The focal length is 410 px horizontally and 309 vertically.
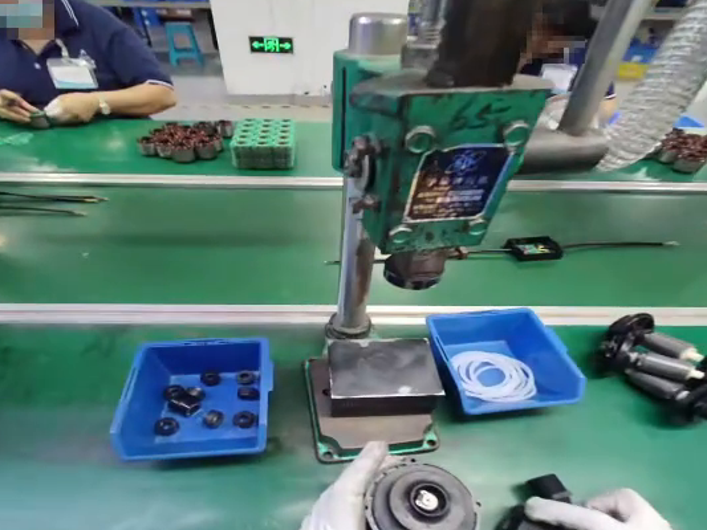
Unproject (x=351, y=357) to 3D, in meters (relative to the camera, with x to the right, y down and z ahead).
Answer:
(-0.002, 0.108, 0.353)

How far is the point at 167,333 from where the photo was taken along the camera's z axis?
0.46 meters

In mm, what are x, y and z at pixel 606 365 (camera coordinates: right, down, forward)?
(277, 147, 445)

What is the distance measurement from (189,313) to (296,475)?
11.51 inches

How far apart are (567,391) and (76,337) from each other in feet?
1.75

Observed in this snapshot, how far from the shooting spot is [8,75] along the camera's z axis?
1.05 metres

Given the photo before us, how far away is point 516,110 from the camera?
0.16 m

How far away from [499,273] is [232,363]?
18.86 inches

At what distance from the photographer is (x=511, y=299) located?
71.0 cm

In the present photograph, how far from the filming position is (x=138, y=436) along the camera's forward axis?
32.9 cm

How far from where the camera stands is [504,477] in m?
0.34

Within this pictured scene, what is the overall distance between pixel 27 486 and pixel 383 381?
328 millimetres

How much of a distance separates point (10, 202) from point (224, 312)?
519mm

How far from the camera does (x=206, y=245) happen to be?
0.70m

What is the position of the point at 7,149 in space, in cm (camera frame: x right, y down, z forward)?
(-74.5, -32.4, 91.3)

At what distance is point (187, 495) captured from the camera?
306 millimetres

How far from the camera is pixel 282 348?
44.6cm
